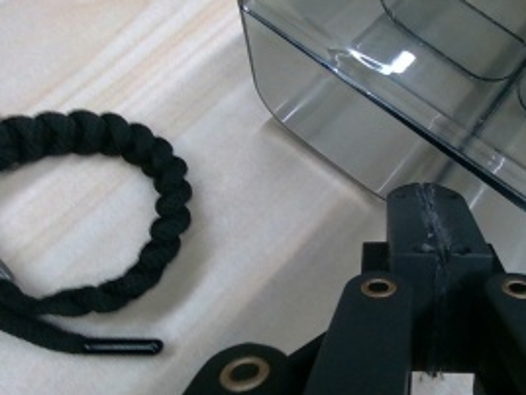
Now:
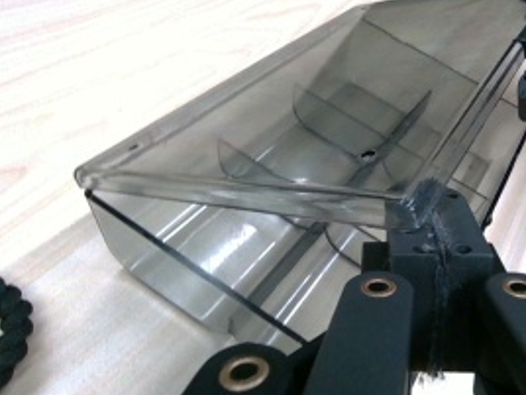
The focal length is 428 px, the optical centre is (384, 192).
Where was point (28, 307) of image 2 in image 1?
[182, 166]
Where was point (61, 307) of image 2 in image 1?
[215, 168]
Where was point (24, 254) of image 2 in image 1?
[165, 101]
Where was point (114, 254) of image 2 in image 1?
[266, 103]
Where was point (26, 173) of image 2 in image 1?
[151, 0]
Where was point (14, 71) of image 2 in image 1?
out of view
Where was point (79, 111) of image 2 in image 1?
out of view
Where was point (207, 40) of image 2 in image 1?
out of view
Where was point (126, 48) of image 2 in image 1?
out of view
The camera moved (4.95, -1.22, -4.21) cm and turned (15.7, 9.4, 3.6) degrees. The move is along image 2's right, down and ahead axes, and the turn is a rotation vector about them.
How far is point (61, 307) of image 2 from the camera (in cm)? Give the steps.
Same point in image 1: (215, 168)
Lens distortion: small
With the camera's turn undone = (215, 168) rotated by (-15.7, -9.4, -3.6) degrees = (123, 305)
Shift in x = 123 - 61 = 62 px
Pixels from centre = 123 - 384 = -261 px
Depth = (focal length * move right - pixels from centre * move ahead) / shift = (428 * 4.95 - (-261) * (-4.21)) / 62 = (2118.6 - 1098.81) / 62 = 1019.79 / 62 = 16.4 cm
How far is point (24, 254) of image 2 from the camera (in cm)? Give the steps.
Same point in image 1: (165, 101)
Lens distortion: small
With the camera's turn undone = (165, 101) rotated by (-15.7, -9.4, -3.6) degrees = (70, 234)
Shift in x = 70 - 24 = 46 px
Pixels from centre = 70 - 384 = -314 px
Depth = (focal length * move right - pixels from centre * move ahead) / shift = (428 * 4.95 - (-314) * (-4.21)) / 46 = (2118.6 - 1321.94) / 46 = 796.66 / 46 = 17.3 cm
